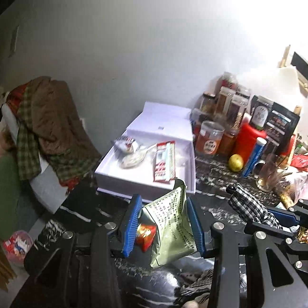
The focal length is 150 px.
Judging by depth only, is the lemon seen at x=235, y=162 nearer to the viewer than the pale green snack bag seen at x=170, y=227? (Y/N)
N
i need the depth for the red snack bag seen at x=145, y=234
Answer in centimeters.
22.6 cm
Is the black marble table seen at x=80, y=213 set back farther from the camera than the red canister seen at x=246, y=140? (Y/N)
N
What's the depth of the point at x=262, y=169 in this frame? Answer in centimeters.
37.6 cm
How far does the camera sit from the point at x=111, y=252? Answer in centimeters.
6.0 cm
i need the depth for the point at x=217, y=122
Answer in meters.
0.514 m
